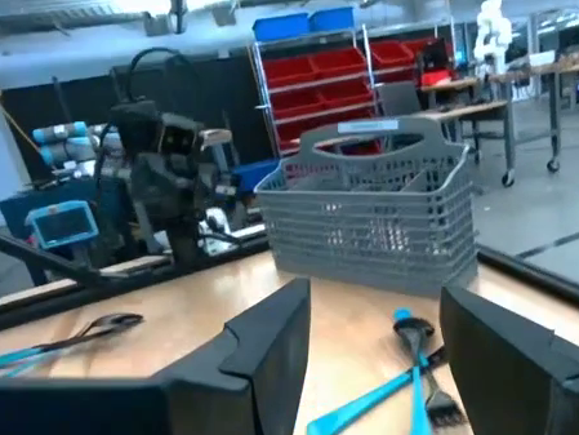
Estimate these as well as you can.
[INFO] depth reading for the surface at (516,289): 0.45 m
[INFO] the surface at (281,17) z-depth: 4.23 m
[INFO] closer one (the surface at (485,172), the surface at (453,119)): The surface at (453,119)
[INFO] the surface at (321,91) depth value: 4.53 m
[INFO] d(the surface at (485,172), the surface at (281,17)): 2.60 m
